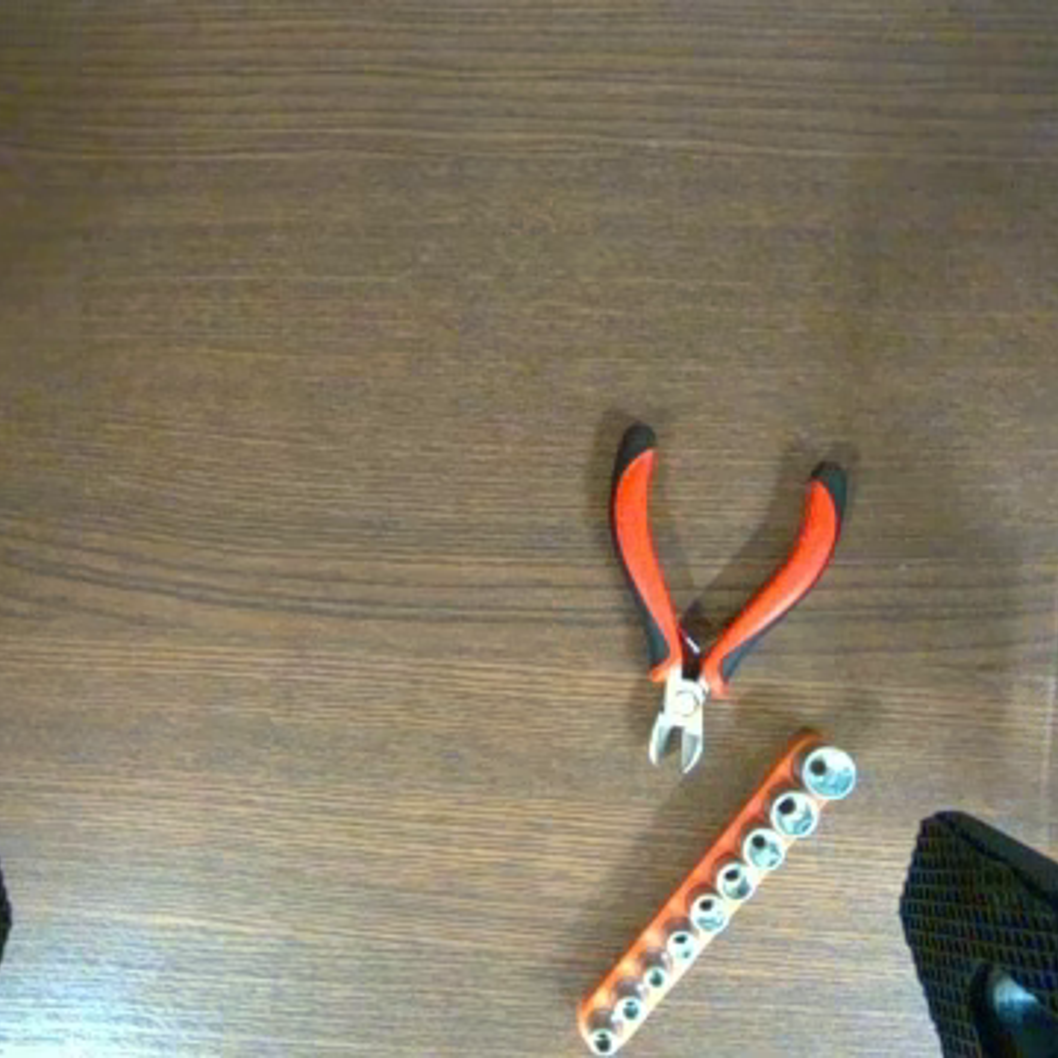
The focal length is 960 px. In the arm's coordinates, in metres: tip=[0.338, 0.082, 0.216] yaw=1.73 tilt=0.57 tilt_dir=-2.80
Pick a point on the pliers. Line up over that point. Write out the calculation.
Pliers: at (689, 671)
Spot straight below the gripper: (534, 700)
Error right in the picture ≈ 0.050 m
Error up in the picture ≈ 0.010 m
Picture right, in the arm's axes = (cos(yaw), sin(yaw)) = (cos(1.73), sin(1.73)) = (-0.159, 0.987)
Picture up, in the arm's axes = (-sin(yaw), cos(yaw)) = (-0.987, -0.159)
Move = error right × picture right + error up × picture up = 0.050 × (-0.159, 0.987) + 0.010 × (-0.987, -0.159) = (-0.018, 0.048) m
Target = tip + move = (0.338, 0.082) + (-0.018, 0.048) = (0.320, 0.130) m
Distance to move = √((-0.018)² + 0.048²) = 0.051 m
Already lined up (within 0.02 m)? 0.051 ≥ 0.02, so no
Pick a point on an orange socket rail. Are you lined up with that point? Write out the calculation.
Orange socket rail: at (815, 774)
Spot straight below the gripper: (534, 700)
Error right in the picture ≈ 0.088 m
Error up in the picture ≈ -0.021 m
Picture right, in the arm's axes = (cos(yaw), sin(yaw)) = (cos(1.73), sin(1.73)) = (-0.159, 0.987)
Picture up, in the arm's axes = (-sin(yaw), cos(yaw)) = (-0.987, -0.159)
Move = error right × picture right + error up × picture up = 0.088 × (-0.159, 0.987) + (-0.021) × (-0.987, -0.159) = (0.007, 0.090) m
Target = tip + move = (0.338, 0.082) + (0.007, 0.090) = (0.345, 0.172) m
Distance to move = √(0.007² + 0.090²) = 0.090 m
Lined up (within 0.02 m)? 0.090 ≥ 0.02, so no
